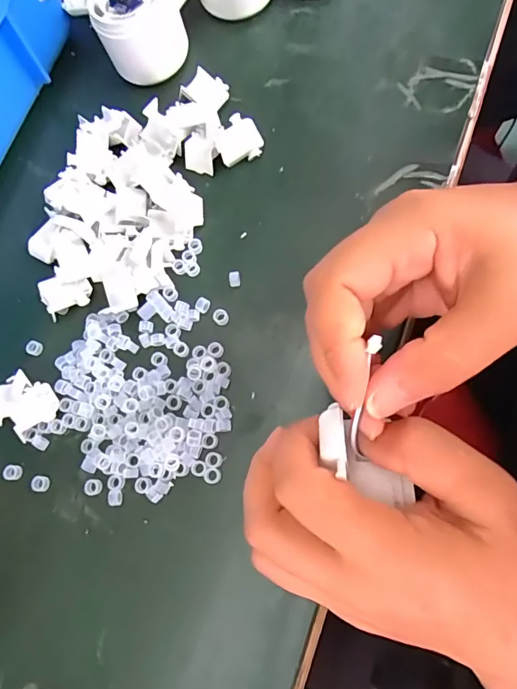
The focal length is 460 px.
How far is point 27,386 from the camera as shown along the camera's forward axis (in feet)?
0.926

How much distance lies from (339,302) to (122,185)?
0.212 meters

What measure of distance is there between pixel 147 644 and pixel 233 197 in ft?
0.885

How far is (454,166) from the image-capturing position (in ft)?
0.940

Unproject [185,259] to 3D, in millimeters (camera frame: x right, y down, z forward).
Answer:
(-48, -55, 296)

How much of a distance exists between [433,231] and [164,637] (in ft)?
0.779

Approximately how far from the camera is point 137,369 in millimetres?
278

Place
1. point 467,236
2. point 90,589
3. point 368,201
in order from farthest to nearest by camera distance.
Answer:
point 368,201, point 90,589, point 467,236

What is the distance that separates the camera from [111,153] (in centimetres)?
31.7

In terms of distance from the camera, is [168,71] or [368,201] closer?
[368,201]

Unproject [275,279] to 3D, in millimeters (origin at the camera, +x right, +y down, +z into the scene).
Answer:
(10, -41, 290)

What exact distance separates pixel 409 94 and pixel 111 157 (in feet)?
0.670

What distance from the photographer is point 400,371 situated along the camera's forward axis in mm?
163

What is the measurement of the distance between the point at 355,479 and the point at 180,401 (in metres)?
0.122

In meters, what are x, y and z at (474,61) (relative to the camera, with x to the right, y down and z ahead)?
(0.140, -0.185, 0.308)

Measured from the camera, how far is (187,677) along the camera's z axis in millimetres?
232

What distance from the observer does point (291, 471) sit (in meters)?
0.169

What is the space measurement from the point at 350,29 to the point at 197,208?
17.9cm

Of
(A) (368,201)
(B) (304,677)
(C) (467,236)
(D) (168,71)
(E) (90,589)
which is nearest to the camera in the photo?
(C) (467,236)

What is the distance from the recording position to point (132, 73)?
0.338 meters

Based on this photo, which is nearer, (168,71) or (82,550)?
(82,550)

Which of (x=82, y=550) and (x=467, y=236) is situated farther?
(x=82, y=550)

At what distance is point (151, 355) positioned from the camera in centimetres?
28.0
